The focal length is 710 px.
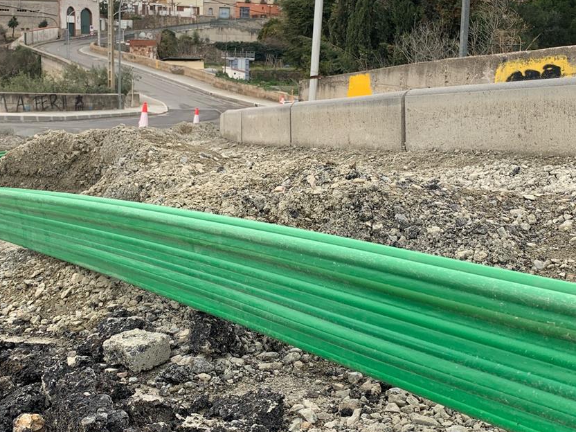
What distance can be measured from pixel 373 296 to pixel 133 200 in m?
2.44

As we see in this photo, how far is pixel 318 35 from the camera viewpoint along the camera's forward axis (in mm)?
7686

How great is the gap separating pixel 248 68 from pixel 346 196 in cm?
6091

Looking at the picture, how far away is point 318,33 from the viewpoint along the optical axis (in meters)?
7.88

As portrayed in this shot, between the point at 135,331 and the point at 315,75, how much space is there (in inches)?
225

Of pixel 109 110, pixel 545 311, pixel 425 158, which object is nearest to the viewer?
pixel 545 311

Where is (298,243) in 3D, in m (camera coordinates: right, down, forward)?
(0.04, 0.09, 2.37)

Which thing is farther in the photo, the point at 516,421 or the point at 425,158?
the point at 425,158

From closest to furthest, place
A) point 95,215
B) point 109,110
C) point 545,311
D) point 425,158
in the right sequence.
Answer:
point 545,311
point 95,215
point 425,158
point 109,110

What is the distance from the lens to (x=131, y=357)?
2.65 m

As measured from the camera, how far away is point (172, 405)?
7.76ft

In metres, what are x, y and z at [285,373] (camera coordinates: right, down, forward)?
(-0.01, 0.56, 2.62)

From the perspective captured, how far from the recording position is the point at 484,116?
4939 mm

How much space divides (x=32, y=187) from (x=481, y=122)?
3332mm

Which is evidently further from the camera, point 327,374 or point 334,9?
point 334,9

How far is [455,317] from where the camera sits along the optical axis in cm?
198

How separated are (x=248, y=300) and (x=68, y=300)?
3.75 feet

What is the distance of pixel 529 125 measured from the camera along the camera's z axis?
15.3 feet

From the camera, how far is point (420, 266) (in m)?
2.04

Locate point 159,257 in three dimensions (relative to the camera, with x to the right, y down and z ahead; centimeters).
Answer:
(-53, 17, 297)

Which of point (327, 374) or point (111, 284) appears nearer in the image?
point (327, 374)

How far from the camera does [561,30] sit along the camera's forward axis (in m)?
32.8

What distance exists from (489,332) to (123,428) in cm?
111
